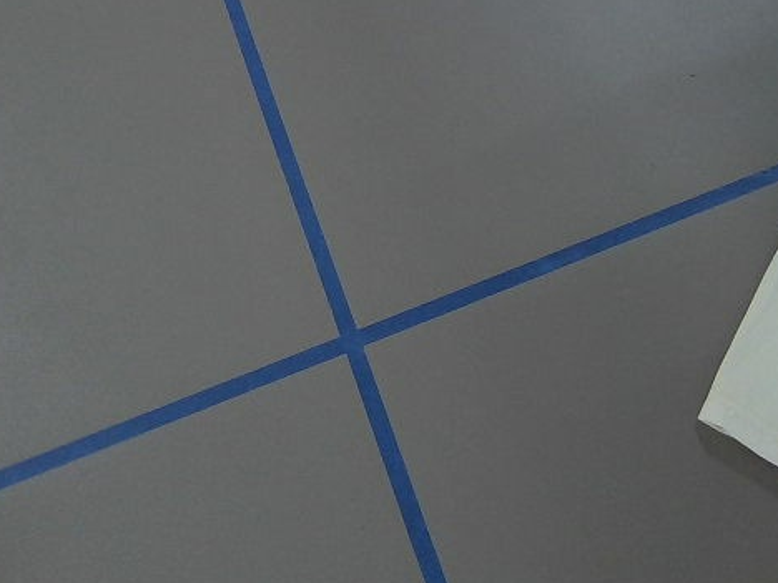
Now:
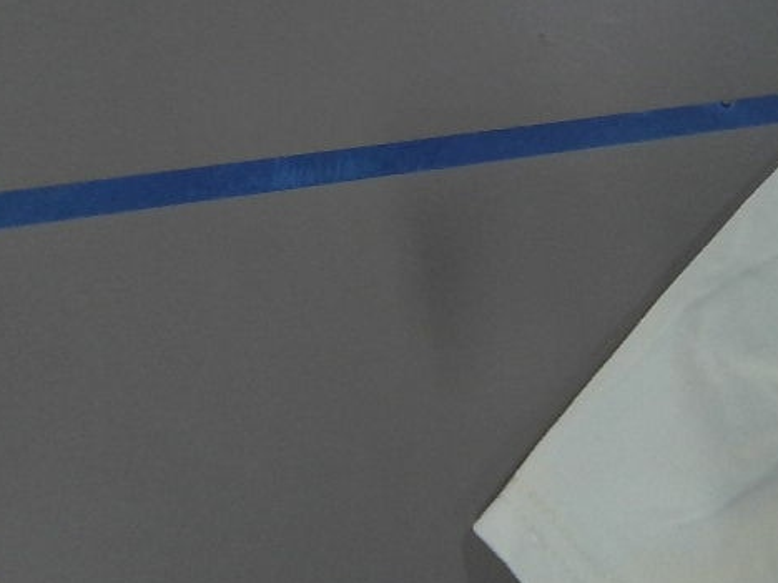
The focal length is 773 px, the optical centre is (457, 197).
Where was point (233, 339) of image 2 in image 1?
[548, 348]
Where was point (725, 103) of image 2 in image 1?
[764, 171]
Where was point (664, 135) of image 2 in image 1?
[735, 196]
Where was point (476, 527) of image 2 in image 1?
[699, 417]
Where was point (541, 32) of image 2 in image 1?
[652, 163]
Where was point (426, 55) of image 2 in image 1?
[598, 190]
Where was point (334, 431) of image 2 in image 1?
[610, 382]
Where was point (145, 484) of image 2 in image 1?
[527, 425]
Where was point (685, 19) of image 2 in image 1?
[727, 134]
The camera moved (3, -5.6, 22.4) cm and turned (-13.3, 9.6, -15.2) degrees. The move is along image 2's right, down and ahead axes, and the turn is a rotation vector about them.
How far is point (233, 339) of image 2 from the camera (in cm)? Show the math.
Same point in image 1: (548, 348)
Lens distortion: small
Without the rotation = (548, 348) rotated by (13.3, -9.6, 15.2) degrees = (400, 169)
Parallax in y = 169 − 339 = -170 px
Pixels from centre = 169 − 197 = -28 px
Depth = (focal length × move down − pixels from centre × move ahead) ÷ parallax = (773 × (-5.6) − (-28) × 22.4) ÷ (-170) = (-4328.8 − (-627.2)) ÷ (-170) = -3701.6 ÷ (-170) = 21.8 cm
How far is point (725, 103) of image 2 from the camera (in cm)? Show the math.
Same point in image 1: (764, 171)
Lens distortion: small
Without the rotation = (764, 171) rotated by (13.3, -9.6, 15.2) degrees = (648, 58)
Parallax in x = 648 − 725 = -77 px
Pixels from centre = 648 − 457 = 191 px
Depth = (focal length × move right − pixels from centre × move ahead) ÷ parallax = (773 × 3 − 191 × 22.4) ÷ (-77) = (2319 − 4278.4) ÷ (-77) = -1959.4 ÷ (-77) = 25.4 cm
